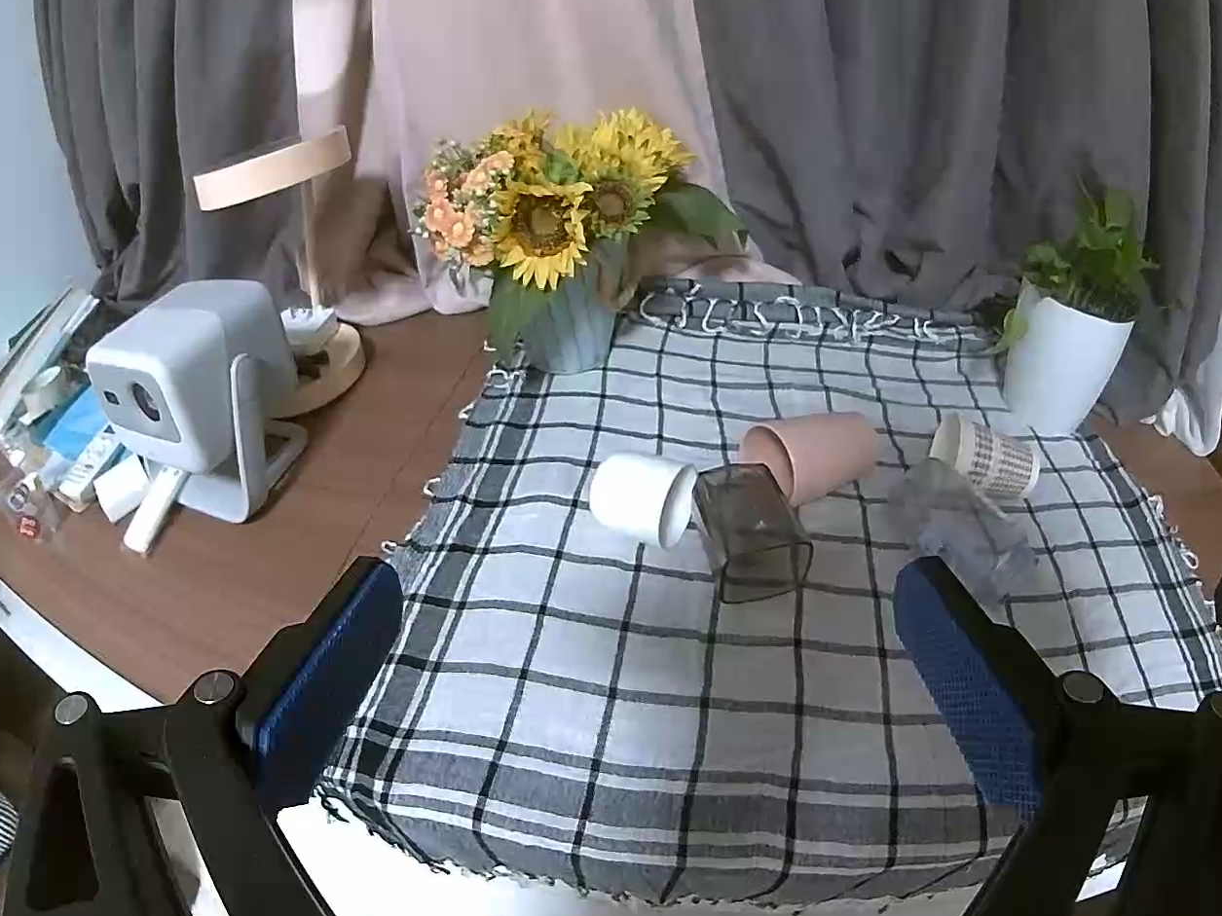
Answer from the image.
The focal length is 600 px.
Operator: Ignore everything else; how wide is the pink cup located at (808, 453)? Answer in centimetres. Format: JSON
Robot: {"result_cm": 6.7}
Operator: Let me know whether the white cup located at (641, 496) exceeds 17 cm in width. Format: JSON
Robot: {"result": false}
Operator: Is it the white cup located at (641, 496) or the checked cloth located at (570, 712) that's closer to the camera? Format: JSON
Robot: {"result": "checked cloth"}
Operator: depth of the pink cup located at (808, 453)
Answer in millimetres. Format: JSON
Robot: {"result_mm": 448}
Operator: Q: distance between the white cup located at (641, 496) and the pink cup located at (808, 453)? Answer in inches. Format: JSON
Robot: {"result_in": 5.3}
